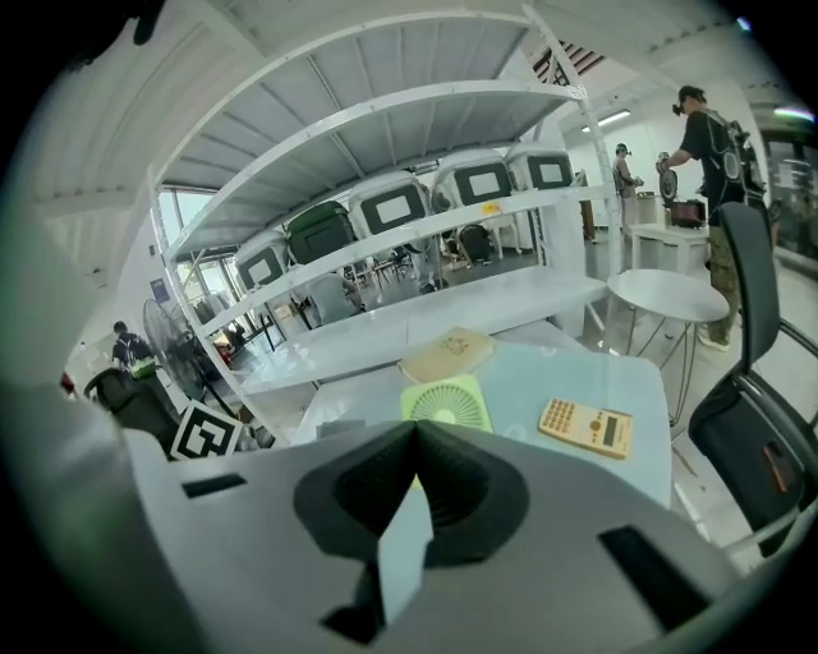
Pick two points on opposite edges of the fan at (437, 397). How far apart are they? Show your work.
Actual span ≈ 13.6 cm
Endpoints: (402, 392), (485, 404)
Span in pixels = sqrt((485 - 402)^2 + (404 - 392)^2) = 84 px
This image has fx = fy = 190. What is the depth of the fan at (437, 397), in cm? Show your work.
Distance = focal length * actual span / span in pixels = 190 * 13.6 / 84 = 30.8 cm
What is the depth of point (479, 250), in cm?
310.9
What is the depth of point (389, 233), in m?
0.549
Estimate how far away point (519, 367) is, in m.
0.415
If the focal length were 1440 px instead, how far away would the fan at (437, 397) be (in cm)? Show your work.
Distance = focal length * actual span / span in pixels = 1440 * 13.6 / 84 = 233.1 cm
